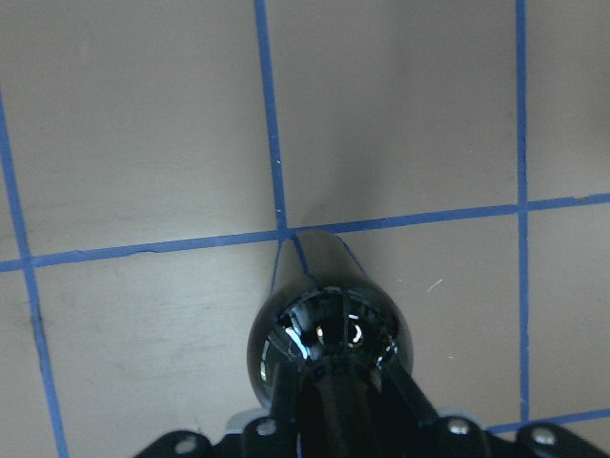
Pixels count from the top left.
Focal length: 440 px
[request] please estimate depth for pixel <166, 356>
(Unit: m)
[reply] around 0.436 metres
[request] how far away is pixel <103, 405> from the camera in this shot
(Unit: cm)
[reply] around 43.8 centimetres
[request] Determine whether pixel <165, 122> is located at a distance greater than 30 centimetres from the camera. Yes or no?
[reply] yes
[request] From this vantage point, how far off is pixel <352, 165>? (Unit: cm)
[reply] around 42.2 centimetres
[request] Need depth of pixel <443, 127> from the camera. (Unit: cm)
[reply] around 42.3 centimetres
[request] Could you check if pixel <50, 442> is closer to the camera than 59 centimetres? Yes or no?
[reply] yes
